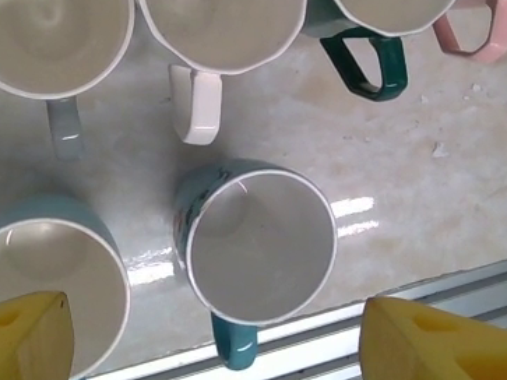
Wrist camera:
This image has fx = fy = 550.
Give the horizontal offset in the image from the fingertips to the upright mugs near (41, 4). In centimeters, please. left: 10.6 cm
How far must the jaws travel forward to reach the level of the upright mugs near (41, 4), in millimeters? ~258 mm
